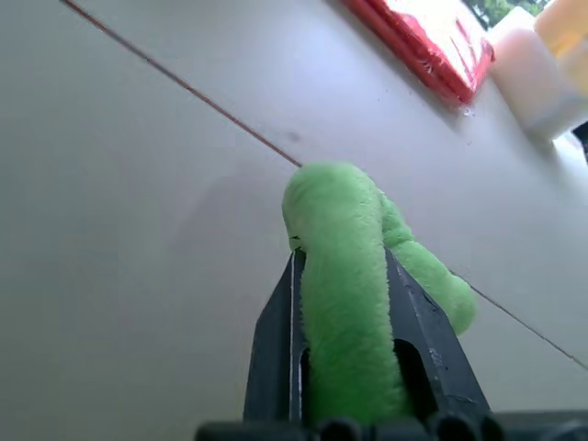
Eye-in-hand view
### Based on this photo, what's the distance between point <340, 73> and point <420, 323> (centimeters)?
22.3 centimetres

### Range to point <16, 91> (centimeters)?
11.7 centimetres

### Any light green plush toy in view? Yes or no?
yes

